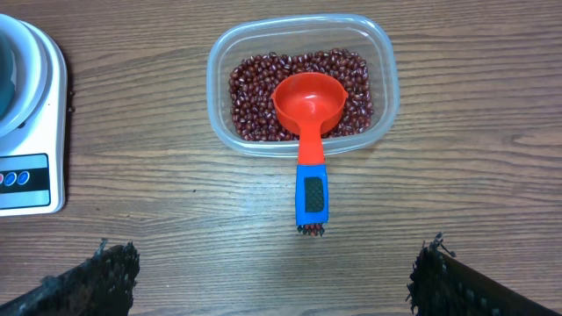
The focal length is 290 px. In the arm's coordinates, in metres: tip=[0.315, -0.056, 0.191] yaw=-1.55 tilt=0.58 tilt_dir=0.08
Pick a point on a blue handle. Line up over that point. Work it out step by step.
Blue handle: at (311, 196)
Going straight down, the gripper lands at: (287, 219)
Error right in the picture ~ 0.018 m
Error up in the picture ~ 0.023 m
Picture right, in the arm's axes = (cos(yaw), sin(yaw)) = (cos(-1.55), sin(-1.55)) = (0.021, -1.000)
Picture up, in the arm's axes = (-sin(yaw), cos(yaw)) = (1.000, 0.021)
Move = error right * picture right + error up * picture up = 0.018 * (0.021, -1.000) + 0.023 * (1.000, 0.021) = (0.023, -0.018) m
Target = tip + move = (0.315, -0.056) + (0.023, -0.018) = (0.338, -0.074) m
Length of the move = sqrt(0.023**2 + (-0.018)**2) = 0.029 m
Lined up before the move (within 0.02 m)? 0.029 >= 0.02, so no
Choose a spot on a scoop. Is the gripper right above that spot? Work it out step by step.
Scoop: at (309, 96)
Going straight down, the gripper lands at: (287, 219)
Error right in the picture ~ 0.023 m
Error up in the picture ~ 0.123 m
Picture right, in the arm's axes = (cos(yaw), sin(yaw)) = (cos(-1.55), sin(-1.55)) = (0.021, -1.000)
Picture up, in the arm's axes = (-sin(yaw), cos(yaw)) = (1.000, 0.021)
Move = error right * picture right + error up * picture up = 0.023 * (0.021, -1.000) + 0.123 * (1.000, 0.021) = (0.123, -0.020) m
Target = tip + move = (0.315, -0.056) + (0.123, -0.020) = (0.438, -0.076) m
Length of the move = sqrt(0.123**2 + (-0.020)**2) = 0.125 m
Lined up (within 0.02 m)? 0.125 >= 0.02, so no
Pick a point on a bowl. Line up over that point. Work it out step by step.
Bowl: at (299, 34)
Going straight down, the gripper lands at: (287, 219)
Error right in the picture ~ 0.012 m
Error up in the picture ~ 0.167 m
Picture right, in the arm's axes = (cos(yaw), sin(yaw)) = (cos(-1.55), sin(-1.55)) = (0.021, -1.000)
Picture up, in the arm's axes = (-sin(yaw), cos(yaw)) = (1.000, 0.021)
Move = error right * picture right + error up * picture up = 0.012 * (0.021, -1.000) + 0.167 * (1.000, 0.021) = (0.167, -0.008) m
Target = tip + move = (0.315, -0.056) + (0.167, -0.008) = (0.482, -0.064) m
Length of the move = sqrt(0.167**2 + (-0.008)**2) = 0.167 m
Lined up before the move (within 0.02 m)? 0.167 >= 0.02, so no
